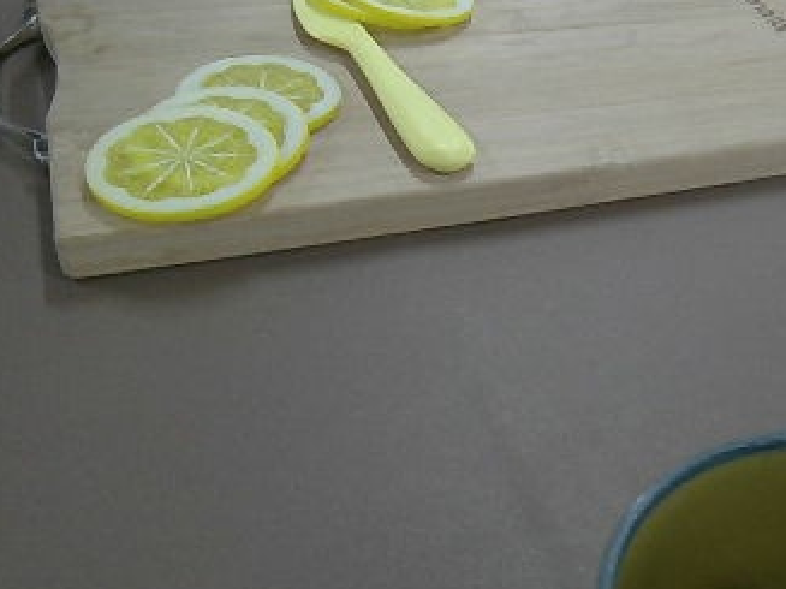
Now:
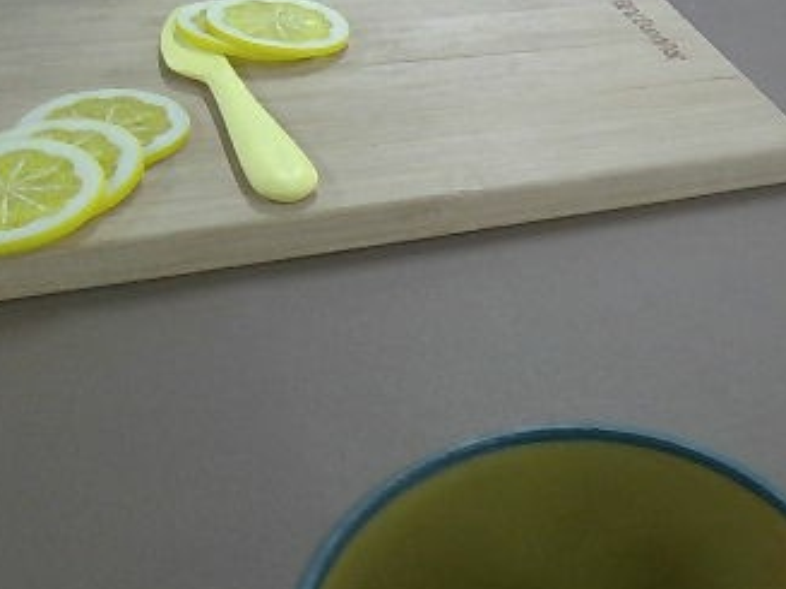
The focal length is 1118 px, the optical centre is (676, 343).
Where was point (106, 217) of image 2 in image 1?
[281, 185]
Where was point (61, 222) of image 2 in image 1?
[245, 190]
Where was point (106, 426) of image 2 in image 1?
[309, 388]
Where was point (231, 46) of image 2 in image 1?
[365, 13]
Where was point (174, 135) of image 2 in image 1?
[329, 104]
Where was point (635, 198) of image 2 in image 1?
[762, 171]
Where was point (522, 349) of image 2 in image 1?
[680, 319]
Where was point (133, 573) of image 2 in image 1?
[362, 527]
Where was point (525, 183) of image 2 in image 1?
[664, 156]
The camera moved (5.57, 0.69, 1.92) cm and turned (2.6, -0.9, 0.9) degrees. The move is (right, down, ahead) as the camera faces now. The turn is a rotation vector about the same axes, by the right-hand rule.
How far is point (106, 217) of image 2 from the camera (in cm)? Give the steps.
Same point in image 1: (281, 185)
Lens distortion: small
Without the rotation = (281, 185) rotated by (-2.6, 0.9, -0.9) degrees = (301, 243)
Disparity in x = 301 - 106 = 195 px
Pixels from centre = 301 - 676 = -375 px
Depth = (focal length * move right - pixels from centre * move ahead) / disparity = (1118 * 5.57 - (-375) * 1.92) / 195 = (6227.26 - (-720)) / 195 = 6947.26 / 195 = 35.6 cm
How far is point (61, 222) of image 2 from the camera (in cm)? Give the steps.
Same point in image 1: (245, 190)
Lens distortion: small
Without the rotation = (245, 190) rotated by (-2.6, 0.9, -0.9) degrees = (265, 249)
Disparity in x = 265 - 61 = 204 px
Pixels from centre = 265 - 676 = -411 px
Depth = (focal length * move right - pixels from centre * move ahead) / disparity = (1118 * 5.57 - (-411) * 1.92) / 204 = (6227.26 - (-789.12)) / 204 = 7016.38 / 204 = 34.4 cm
